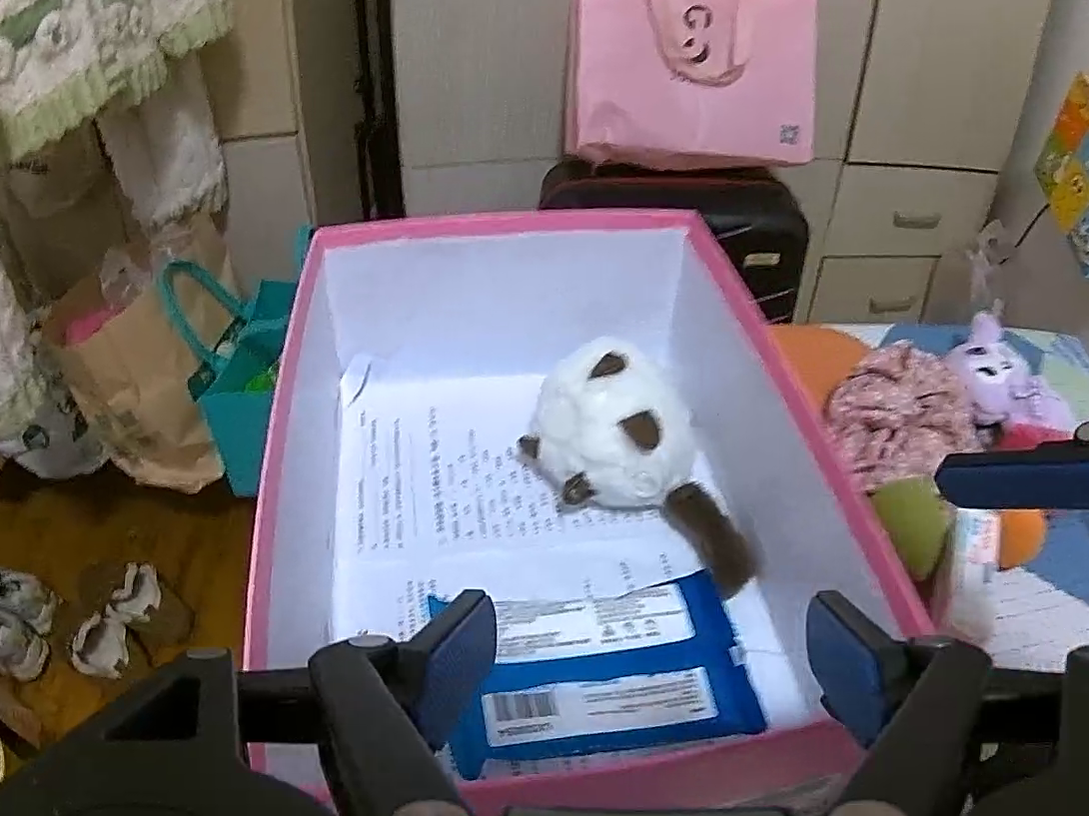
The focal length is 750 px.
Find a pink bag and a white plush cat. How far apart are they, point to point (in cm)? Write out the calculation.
Pink bag: at (691, 70), depth: about 87.9 cm
White plush cat: at (621, 439), depth: about 34.2 cm
Offset across the image: about 47.3 cm
Depth offset = 87.9 - 34.2 = 53.7 cm
Total distance = sqrt(offset across the image^2 + depth offset^2) = sqrt(47.3^2 + 53.7^2) = 71.6 cm
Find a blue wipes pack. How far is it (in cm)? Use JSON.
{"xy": [611, 679], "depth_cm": 29.0}
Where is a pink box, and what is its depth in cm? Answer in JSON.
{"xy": [836, 494], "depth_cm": 27.0}
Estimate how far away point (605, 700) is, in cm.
28.3
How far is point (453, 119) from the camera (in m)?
0.969
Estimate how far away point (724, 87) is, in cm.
89.2
